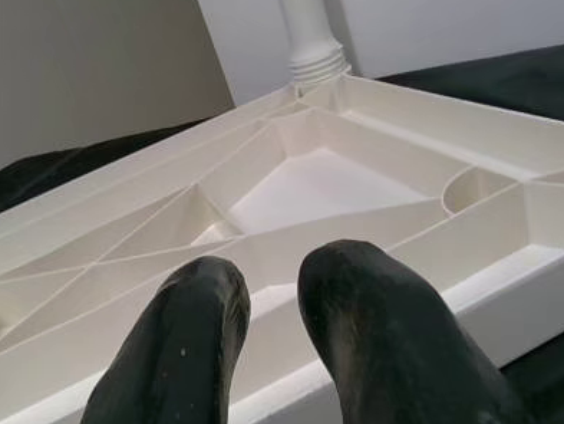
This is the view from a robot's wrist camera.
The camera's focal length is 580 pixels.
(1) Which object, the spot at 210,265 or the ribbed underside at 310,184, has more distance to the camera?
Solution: The ribbed underside at 310,184 sits farther back.
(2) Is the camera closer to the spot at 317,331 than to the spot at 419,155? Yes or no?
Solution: yes
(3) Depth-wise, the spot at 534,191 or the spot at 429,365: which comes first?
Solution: The spot at 429,365 is closer to the camera.
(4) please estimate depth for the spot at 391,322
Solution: I'd estimate 0.071 m.
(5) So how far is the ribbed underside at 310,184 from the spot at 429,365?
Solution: 0.321 m or so.
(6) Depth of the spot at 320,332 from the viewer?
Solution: The camera is 0.093 m from the spot at 320,332.
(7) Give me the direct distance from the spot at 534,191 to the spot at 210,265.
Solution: Straight line: 0.181 m.
